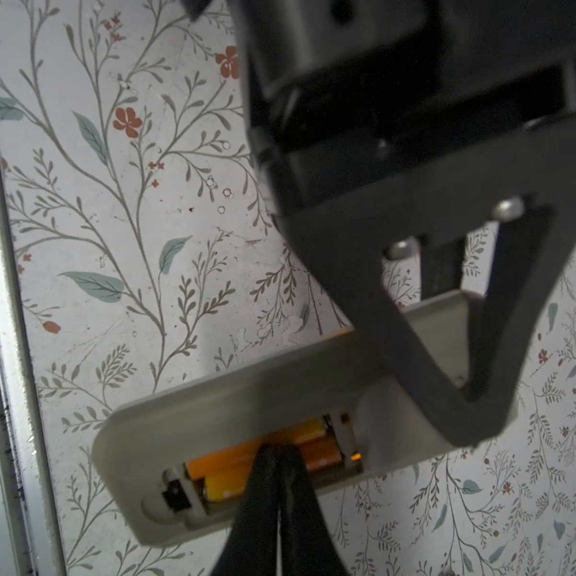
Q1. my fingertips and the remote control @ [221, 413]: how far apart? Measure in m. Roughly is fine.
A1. 0.02m

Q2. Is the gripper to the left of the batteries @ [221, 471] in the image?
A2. no

